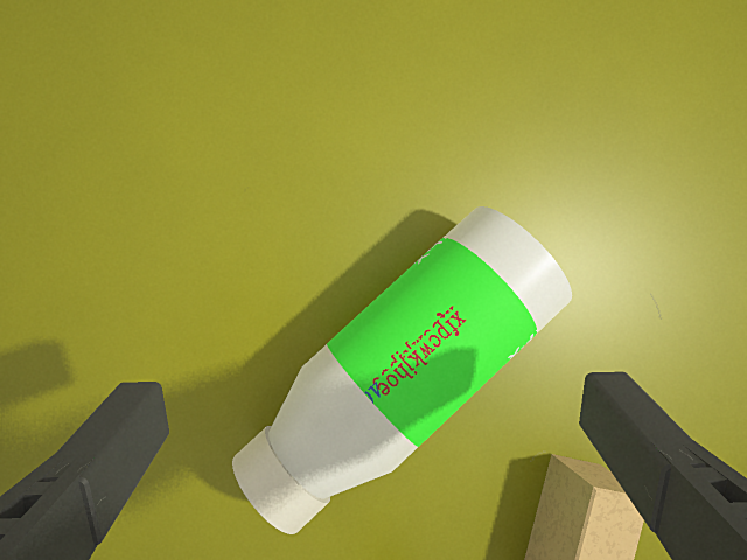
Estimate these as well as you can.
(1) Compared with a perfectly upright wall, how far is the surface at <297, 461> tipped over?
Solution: 62°
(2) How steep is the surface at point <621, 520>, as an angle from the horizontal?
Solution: 0°
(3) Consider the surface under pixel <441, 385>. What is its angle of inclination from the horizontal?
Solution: 17°
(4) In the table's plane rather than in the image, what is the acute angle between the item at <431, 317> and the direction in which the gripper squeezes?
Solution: 41°
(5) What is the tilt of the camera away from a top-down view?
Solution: 8°
